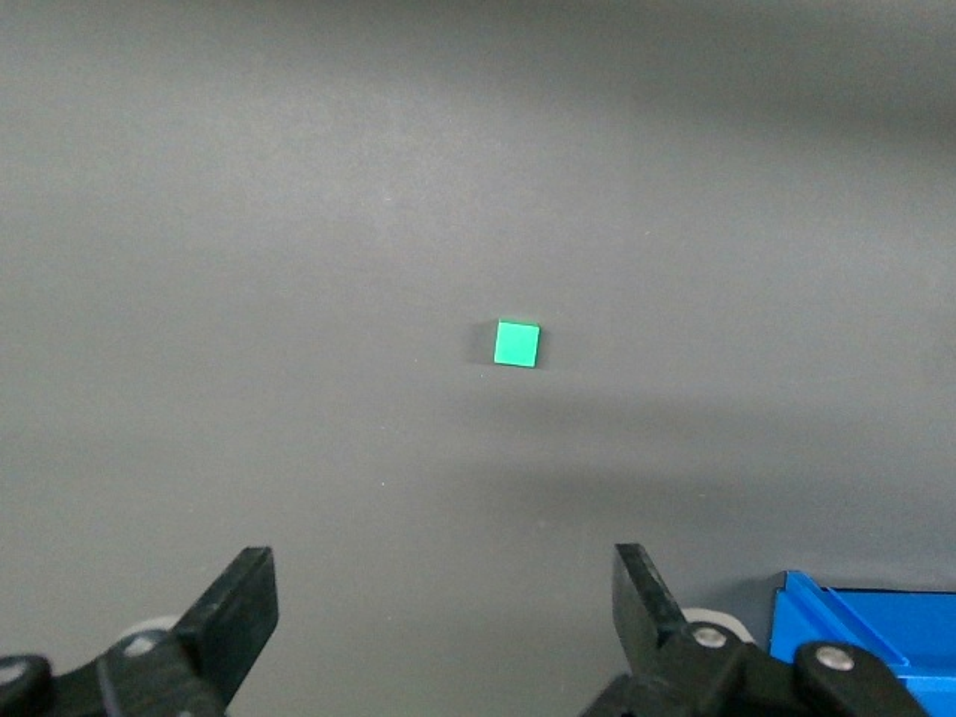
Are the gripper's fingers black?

Yes, they're black.

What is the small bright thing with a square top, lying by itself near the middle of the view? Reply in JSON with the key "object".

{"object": "green cube"}

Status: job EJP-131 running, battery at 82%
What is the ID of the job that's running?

EJP-131

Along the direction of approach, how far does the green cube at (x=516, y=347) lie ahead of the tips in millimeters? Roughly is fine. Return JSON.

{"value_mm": 360}

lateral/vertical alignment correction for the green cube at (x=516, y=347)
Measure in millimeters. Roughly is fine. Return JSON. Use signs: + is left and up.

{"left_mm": -39, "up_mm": 47}

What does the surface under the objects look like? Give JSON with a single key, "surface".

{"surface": "plain smooth grey"}

